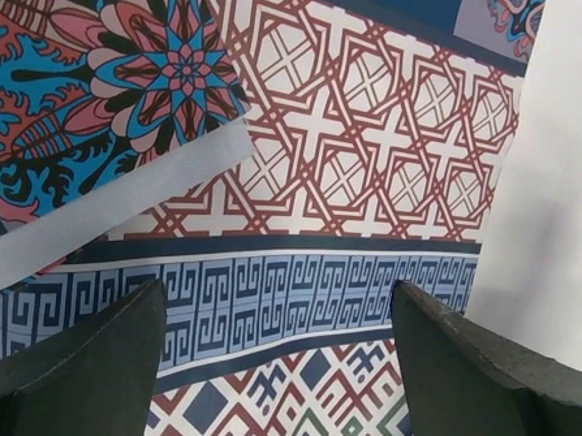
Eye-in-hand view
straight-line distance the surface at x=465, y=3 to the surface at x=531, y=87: 0.066 m
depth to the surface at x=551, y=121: 0.272 m
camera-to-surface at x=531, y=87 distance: 0.255 m
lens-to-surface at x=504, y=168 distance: 0.258 m
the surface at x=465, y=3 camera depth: 0.215 m
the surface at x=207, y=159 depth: 0.131 m
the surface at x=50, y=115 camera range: 0.115 m
